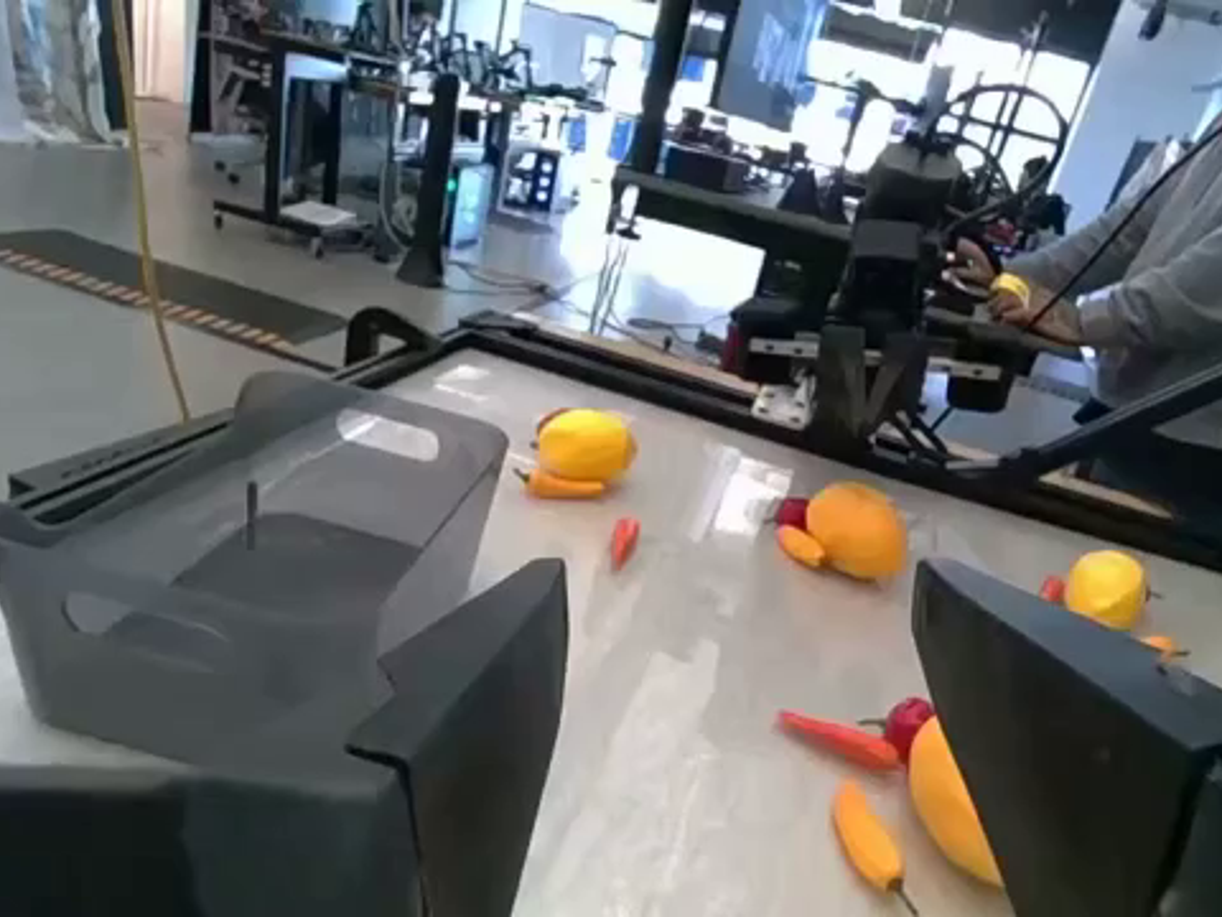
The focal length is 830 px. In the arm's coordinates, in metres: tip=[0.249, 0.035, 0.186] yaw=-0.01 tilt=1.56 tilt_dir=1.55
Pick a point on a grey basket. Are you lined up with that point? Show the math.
Grey basket: at (207, 625)
Where the gripper would land if it went straight down: below the picture
Offset right in the picture ≈ -0.135 m
Offset up in the picture ≈ 0.131 m
Picture right, in the arm's axes = (cos(yaw), sin(yaw)) = (cos(-0.01), sin(-0.01)) = (1.000, -0.010)
Picture up, in the arm's axes = (-sin(yaw), cos(yaw)) = (0.010, 1.000)
Move = offset right × picture right + offset up × picture up = -0.135 × (1.000, -0.010) + 0.131 × (0.010, 1.000) = (-0.134, 0.132) m
Goal = tip + move = (0.249, 0.035) + (-0.134, 0.132) = (0.115, 0.167) m
Distance to move = √((-0.134)² + 0.132²) = 0.188 m
Lined up (within 0.02 m)? 0.188 ≥ 0.02, so no
